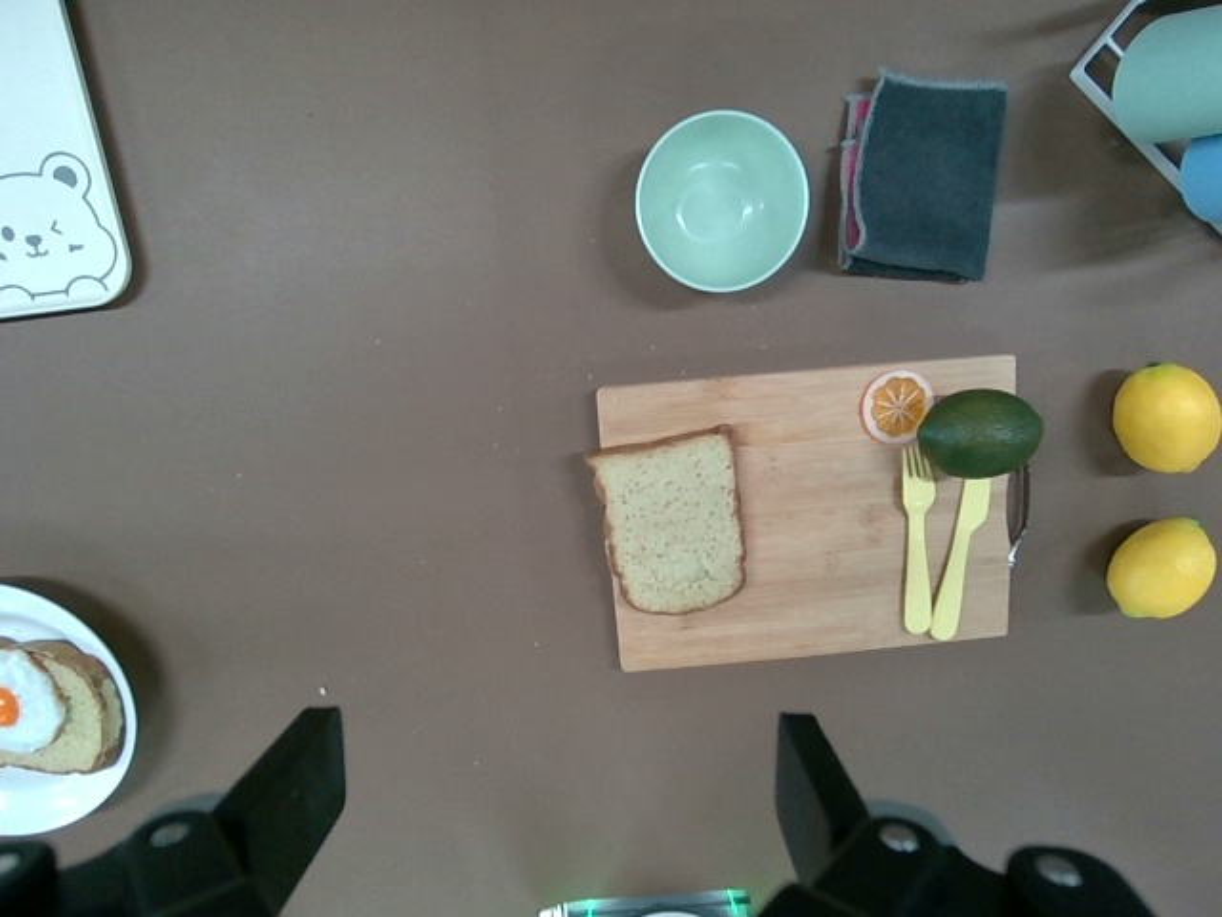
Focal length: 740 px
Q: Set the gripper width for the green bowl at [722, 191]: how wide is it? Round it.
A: Around 5 inches.
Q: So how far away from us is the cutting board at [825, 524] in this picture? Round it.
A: Around 24 inches.
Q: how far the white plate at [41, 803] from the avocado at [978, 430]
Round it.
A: Around 32 inches.
